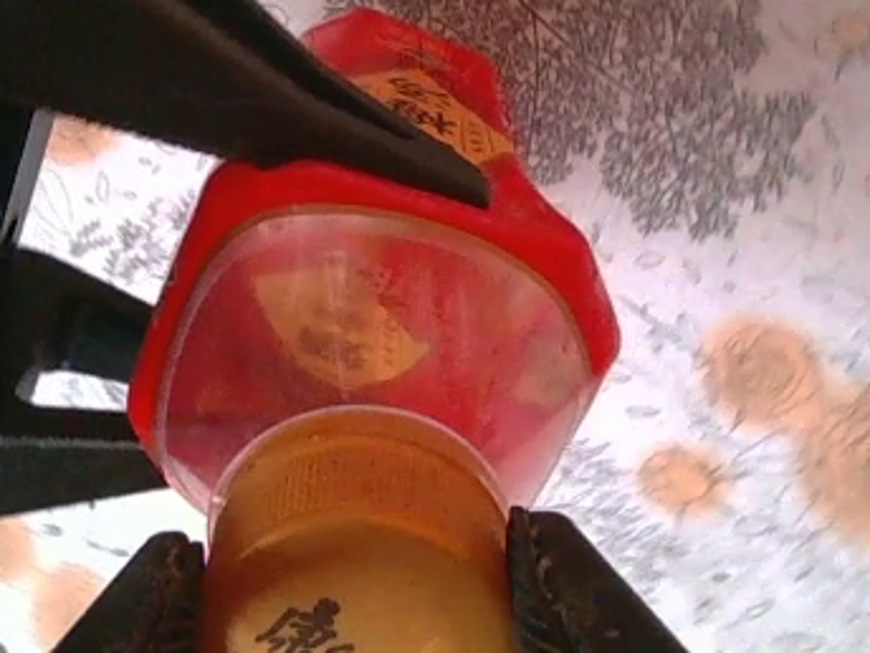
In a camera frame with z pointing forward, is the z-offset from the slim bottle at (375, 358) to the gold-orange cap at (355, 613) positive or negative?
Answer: Negative.
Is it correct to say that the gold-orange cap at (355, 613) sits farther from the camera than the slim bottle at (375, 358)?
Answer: No.
